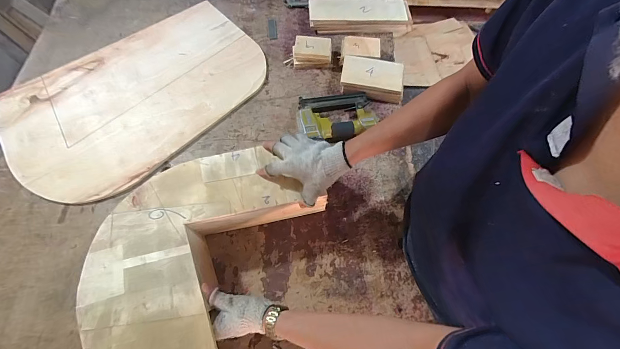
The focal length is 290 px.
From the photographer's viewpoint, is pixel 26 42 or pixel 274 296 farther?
pixel 26 42

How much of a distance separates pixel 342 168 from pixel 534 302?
32.1cm

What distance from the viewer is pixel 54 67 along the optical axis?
82.8 cm

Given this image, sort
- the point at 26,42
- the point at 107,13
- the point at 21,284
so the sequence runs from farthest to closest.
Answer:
the point at 26,42 > the point at 107,13 > the point at 21,284

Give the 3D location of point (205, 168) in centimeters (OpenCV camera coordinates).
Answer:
(-21.2, -1.2, 57.8)

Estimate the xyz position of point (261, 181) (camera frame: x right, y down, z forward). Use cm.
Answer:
(-9.7, 1.3, 56.6)

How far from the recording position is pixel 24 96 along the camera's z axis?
754 mm

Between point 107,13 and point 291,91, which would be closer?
point 291,91

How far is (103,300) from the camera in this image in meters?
0.478

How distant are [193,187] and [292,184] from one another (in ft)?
0.640

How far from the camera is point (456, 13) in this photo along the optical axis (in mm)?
1718

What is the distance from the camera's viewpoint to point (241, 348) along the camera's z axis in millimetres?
550

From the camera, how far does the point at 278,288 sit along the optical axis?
1.950ft

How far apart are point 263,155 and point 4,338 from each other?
59.7 cm

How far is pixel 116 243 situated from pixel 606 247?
63.3 cm

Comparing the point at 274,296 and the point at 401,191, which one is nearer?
the point at 274,296

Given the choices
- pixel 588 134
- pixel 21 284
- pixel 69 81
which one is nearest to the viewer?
pixel 588 134

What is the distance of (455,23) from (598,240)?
1988 mm

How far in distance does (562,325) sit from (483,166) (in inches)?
5.95

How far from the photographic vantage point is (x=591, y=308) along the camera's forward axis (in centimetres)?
18.8

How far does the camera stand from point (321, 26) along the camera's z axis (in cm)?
83.7

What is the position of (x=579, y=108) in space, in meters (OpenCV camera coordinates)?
(0.190, -0.047, 0.201)

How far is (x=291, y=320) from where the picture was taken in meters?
0.458
